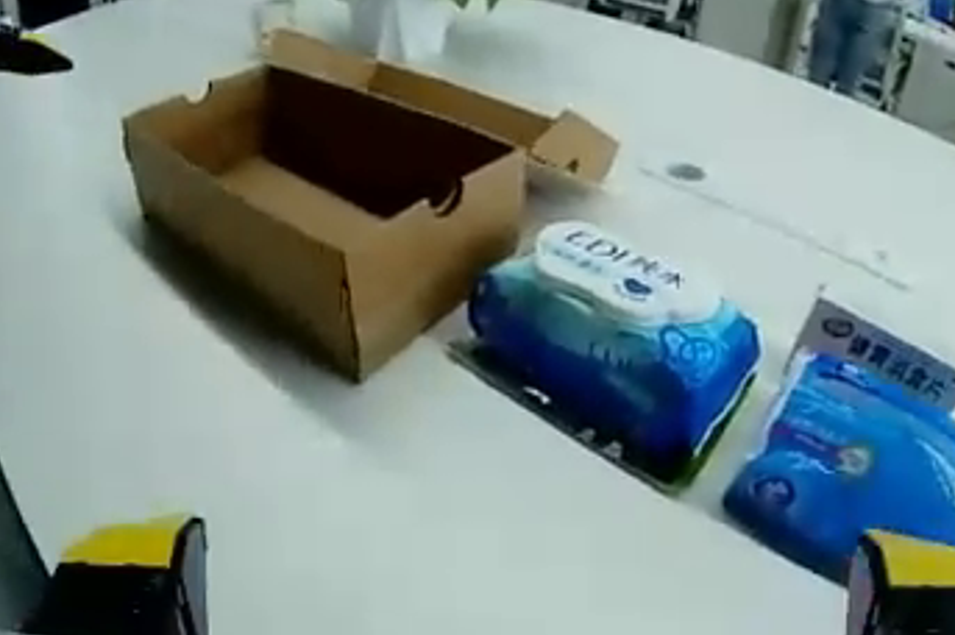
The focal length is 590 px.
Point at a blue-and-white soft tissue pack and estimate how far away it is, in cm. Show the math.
Position in the image: (616, 330)
Endpoints: (515, 256), (725, 417)
Span in pixels = sqrt((725 - 515)**2 + (417 - 256)**2) = 265 px
Real span ~ 13.9 cm
Depth = focal length * real span / span in pixels = 590 * 13.9 / 265 = 30.9 cm
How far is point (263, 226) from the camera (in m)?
0.295
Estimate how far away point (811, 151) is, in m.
0.677
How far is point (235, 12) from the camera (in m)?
1.057
